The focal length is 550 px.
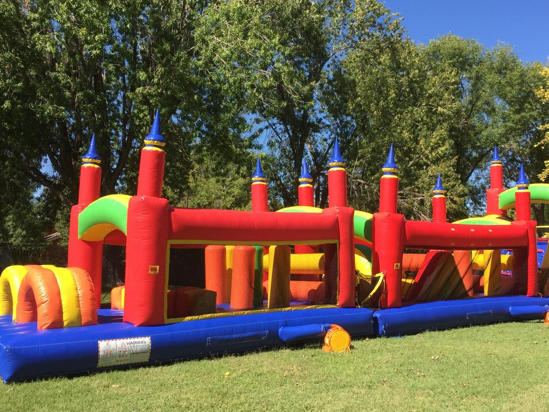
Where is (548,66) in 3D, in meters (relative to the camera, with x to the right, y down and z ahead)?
(13.56, -6.91, 26.50)

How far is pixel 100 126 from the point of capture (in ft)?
45.4

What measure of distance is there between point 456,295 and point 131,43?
972cm

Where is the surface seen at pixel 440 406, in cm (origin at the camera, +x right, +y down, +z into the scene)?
(159, 193, 514)

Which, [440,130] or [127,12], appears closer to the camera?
[127,12]

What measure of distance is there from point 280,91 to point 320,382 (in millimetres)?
15444

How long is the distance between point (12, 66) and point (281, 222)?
7904mm

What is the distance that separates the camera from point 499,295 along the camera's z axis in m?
11.6

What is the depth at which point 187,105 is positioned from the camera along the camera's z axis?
523 inches

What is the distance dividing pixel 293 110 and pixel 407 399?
55.3 ft

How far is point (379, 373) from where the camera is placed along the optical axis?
6.54 metres

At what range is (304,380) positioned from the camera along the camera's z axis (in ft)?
20.4

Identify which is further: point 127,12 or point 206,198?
point 206,198

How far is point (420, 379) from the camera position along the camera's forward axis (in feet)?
20.3

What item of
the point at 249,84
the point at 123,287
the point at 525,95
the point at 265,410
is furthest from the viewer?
the point at 525,95

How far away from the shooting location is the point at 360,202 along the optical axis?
21.7 meters

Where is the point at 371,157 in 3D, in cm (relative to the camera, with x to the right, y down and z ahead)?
(374, -187, 2088)

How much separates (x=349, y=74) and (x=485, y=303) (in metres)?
13.6

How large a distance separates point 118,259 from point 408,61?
13.9 m

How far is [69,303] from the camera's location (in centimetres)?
697

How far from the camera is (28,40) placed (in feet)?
42.7

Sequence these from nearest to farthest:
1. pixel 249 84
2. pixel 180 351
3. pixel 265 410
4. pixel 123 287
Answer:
pixel 265 410 < pixel 180 351 < pixel 123 287 < pixel 249 84

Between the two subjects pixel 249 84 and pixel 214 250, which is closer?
pixel 214 250
